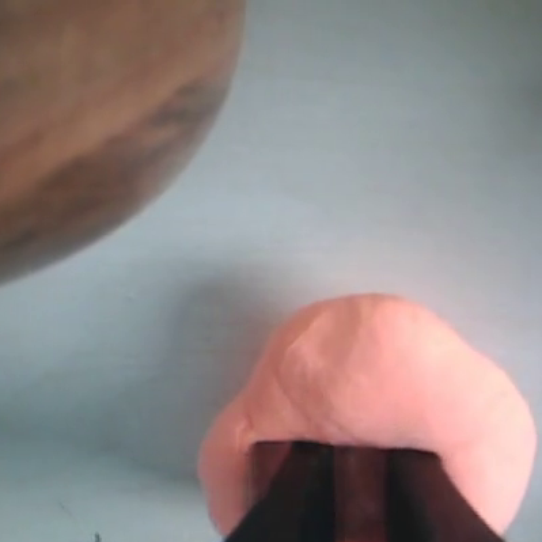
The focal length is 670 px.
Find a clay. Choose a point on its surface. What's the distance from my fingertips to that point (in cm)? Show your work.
Where the fingertips would meet: pixel (364, 486), depth ≈ 12.0 cm
Clay: pixel (364, 370), depth ≈ 10.4 cm
Ahead = object depth - fingertip depth = 10.4 - 12.0 = -1.6 cm
Right of the fingertips ≈ 0.0 cm
Down from the fingertips ≈ -2.3 cm
Distance = √(ahead² + right² + down²) = √((-1.6)² + 0.0² + (-2.3)²) = 2.8 cm
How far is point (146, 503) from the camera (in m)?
0.152
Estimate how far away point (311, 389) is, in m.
0.105
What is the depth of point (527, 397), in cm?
13.9
